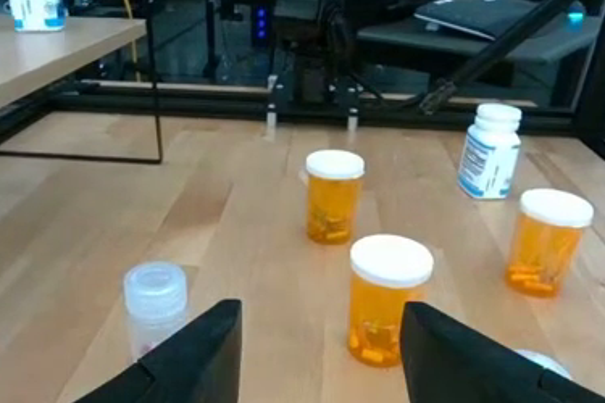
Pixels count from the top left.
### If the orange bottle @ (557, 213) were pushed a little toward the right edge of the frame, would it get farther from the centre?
Yes

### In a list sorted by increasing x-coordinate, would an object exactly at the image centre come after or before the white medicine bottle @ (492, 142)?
Before

